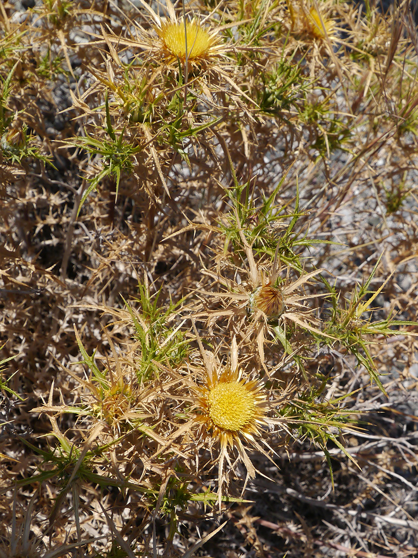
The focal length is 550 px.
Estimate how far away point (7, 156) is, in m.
0.257
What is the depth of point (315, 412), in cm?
24.9
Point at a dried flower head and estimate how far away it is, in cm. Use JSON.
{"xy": [268, 300], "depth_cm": 22.0}
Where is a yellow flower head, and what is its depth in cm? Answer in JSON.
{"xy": [232, 408], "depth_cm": 22.8}
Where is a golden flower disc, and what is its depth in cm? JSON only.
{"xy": [180, 38], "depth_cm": 24.5}
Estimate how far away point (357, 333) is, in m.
0.247
